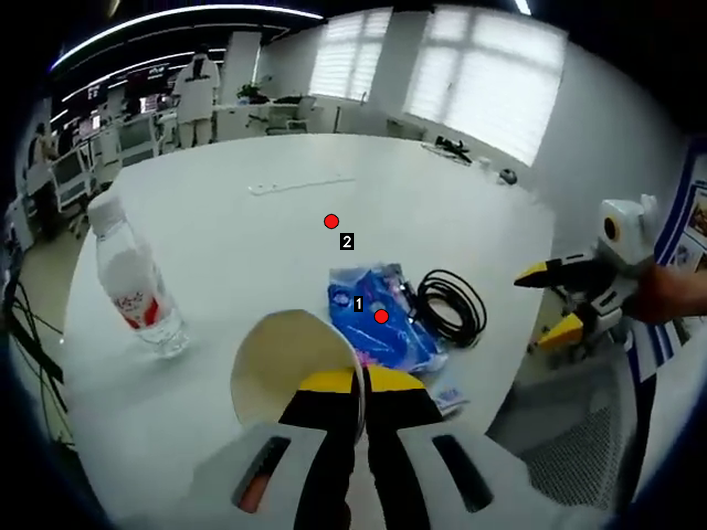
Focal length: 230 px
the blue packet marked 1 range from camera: 0.251 metres
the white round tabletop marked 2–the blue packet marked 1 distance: 0.245 metres
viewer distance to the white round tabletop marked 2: 0.437 metres
